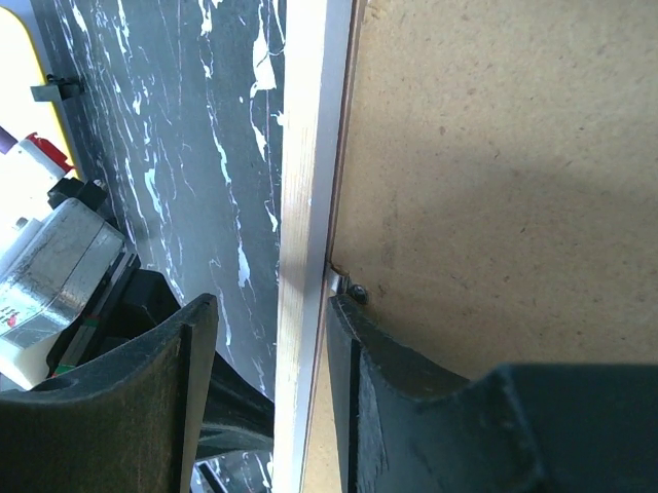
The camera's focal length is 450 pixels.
pixel column 518, row 53 depth estimate: 83 mm
pixel column 583, row 123 range from camera: 79 mm
pixel column 644, row 269 depth: 80 mm
pixel column 644, row 269–pixel column 441, row 20 distance: 60 mm
pixel column 441, row 20 depth: 92 mm
